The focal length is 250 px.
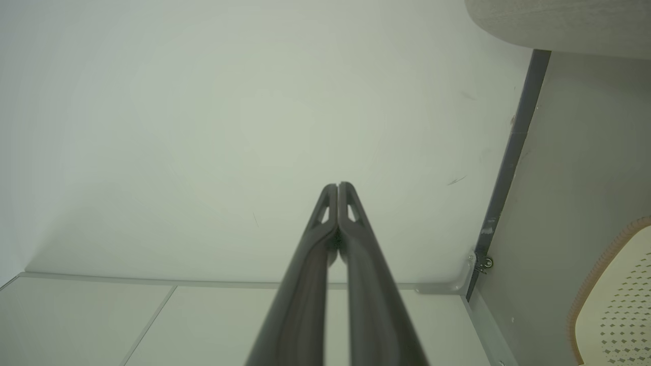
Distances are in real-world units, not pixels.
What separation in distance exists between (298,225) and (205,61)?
601 mm

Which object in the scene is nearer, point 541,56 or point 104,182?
point 541,56

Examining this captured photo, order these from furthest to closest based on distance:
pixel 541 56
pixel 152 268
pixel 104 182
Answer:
pixel 152 268 → pixel 104 182 → pixel 541 56

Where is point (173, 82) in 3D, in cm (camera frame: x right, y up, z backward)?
(-42.8, 33.9, -70.0)

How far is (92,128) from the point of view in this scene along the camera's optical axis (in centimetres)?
77.2

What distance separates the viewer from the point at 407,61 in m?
0.666

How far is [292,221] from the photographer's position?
0.963 metres

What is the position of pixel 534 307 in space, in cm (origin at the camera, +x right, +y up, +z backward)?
(63.7, -32.2, -75.1)

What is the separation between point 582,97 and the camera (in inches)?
22.27

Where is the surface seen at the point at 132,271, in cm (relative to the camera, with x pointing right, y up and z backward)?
(-88.7, -31.8, -114.0)

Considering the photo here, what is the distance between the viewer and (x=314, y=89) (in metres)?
0.708

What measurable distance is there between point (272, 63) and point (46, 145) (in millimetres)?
826

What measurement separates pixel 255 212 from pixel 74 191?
2.206ft

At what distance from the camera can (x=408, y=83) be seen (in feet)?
2.282

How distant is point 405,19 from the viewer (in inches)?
24.27

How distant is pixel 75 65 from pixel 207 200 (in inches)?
20.53

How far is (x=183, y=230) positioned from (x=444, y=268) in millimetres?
1092

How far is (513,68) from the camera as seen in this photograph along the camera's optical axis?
663mm

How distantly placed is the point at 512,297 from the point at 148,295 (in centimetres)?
142.2

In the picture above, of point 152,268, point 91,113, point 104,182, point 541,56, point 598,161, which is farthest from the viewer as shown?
point 152,268

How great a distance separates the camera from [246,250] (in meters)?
1.045

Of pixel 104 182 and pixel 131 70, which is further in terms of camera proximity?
pixel 104 182
